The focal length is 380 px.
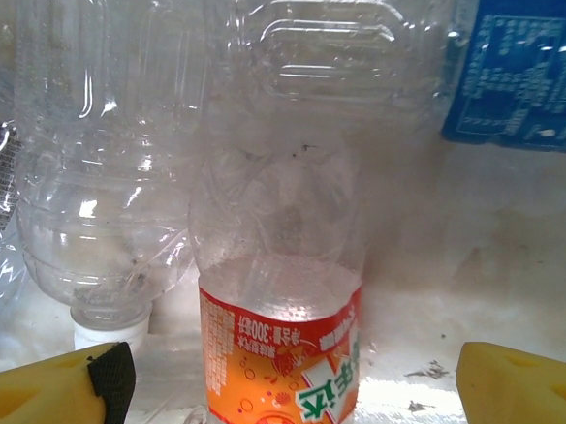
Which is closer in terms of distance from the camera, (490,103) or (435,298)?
(490,103)

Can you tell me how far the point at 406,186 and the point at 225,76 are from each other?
0.303 feet

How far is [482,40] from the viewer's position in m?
0.089

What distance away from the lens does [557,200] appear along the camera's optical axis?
0.137 meters

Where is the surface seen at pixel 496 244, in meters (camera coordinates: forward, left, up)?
(0.143, -0.082, -0.012)

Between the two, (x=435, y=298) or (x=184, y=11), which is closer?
(x=435, y=298)

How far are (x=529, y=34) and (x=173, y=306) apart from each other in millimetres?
167

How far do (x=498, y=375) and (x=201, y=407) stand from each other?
0.144m

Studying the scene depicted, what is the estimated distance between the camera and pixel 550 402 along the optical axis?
62 mm

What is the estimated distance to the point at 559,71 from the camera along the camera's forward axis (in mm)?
88

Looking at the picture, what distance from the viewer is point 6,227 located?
0.656ft

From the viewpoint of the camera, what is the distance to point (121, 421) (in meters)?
0.090

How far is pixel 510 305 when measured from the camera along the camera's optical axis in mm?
142

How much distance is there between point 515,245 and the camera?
14.1 centimetres

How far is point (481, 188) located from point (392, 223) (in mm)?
36

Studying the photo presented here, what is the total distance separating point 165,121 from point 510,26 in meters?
0.142

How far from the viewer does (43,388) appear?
2.72 inches

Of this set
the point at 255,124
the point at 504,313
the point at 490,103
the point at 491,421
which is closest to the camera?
the point at 491,421

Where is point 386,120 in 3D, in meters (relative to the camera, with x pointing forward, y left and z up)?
(0.153, -0.042, 0.037)

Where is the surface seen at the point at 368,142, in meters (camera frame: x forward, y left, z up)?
(0.155, -0.035, 0.028)

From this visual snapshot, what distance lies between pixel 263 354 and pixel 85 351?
4.6cm

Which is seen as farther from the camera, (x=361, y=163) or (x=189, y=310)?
(x=189, y=310)

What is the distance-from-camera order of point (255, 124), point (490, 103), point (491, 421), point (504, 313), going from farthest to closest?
point (255, 124), point (504, 313), point (490, 103), point (491, 421)
